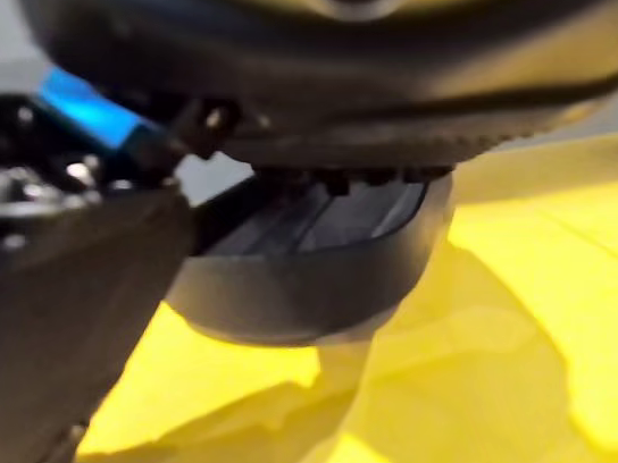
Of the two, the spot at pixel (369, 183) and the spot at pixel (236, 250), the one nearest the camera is the spot at pixel (369, 183).
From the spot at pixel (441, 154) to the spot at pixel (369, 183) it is 0.9 inches.
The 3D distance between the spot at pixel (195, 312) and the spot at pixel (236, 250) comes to 3.4 inches.
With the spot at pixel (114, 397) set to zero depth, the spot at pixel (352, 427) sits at -1.0 inches.
